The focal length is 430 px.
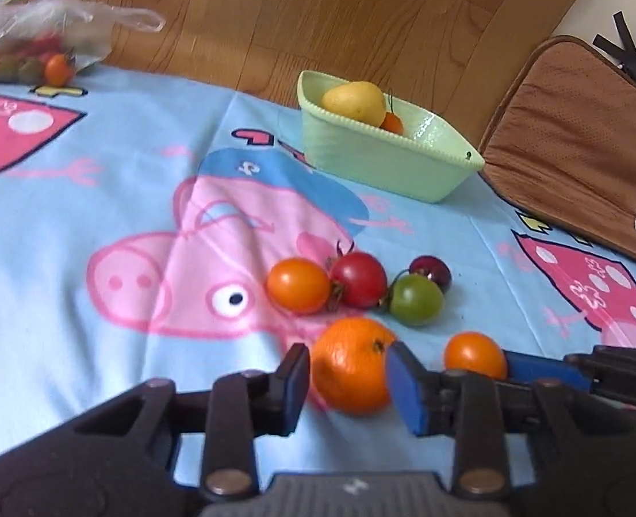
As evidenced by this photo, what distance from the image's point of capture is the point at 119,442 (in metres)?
0.07

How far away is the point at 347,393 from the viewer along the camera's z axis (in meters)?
0.16

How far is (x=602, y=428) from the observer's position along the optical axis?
0.07 meters

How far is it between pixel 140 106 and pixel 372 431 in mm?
332

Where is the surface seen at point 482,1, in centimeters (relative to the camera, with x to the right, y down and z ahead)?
(19.5, -31.5, 42.7)

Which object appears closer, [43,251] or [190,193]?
[43,251]

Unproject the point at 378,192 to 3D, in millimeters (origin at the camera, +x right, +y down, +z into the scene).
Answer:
(52, -57, 362)

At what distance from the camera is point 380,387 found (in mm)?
157

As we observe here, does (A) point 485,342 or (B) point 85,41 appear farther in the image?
(B) point 85,41

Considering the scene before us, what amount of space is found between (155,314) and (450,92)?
484 millimetres

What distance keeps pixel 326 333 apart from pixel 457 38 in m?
0.46

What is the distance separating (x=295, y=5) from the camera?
17.39 inches

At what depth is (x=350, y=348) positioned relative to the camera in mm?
161

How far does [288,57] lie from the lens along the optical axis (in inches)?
19.23

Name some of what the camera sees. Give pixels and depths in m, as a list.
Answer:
- pale green bowl (379, 157): 0.341 m
- brown cushion (574, 146): 0.544 m
- orange mandarin (352, 352): 0.160 m
- dark cherry (429, 268): 0.253 m
- red tomato (360, 280): 0.223 m
- lemon (353, 103): 0.393 m

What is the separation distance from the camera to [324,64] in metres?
0.50

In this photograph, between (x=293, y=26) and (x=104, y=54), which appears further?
(x=293, y=26)

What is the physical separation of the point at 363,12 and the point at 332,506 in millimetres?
516
